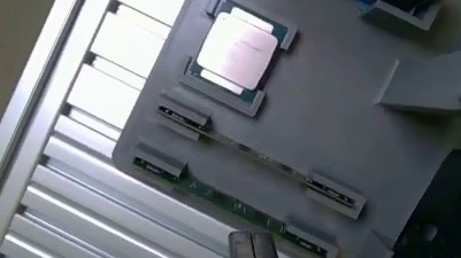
Could a parallel gripper set to 7.3cm close around the processor chip @ [237, 49]? Answer in JSON.
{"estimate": true}
What is the true 3D distance from the processor chip @ [237, 49] to the grey parts holder @ [320, 126]? (Unit: cm) Answer in JSON.
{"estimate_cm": 7.5}
If I'm looking through this camera, how far away is the grey parts holder @ [320, 126]? (Unit: cm) Answer in JSON.
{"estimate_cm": 29.9}
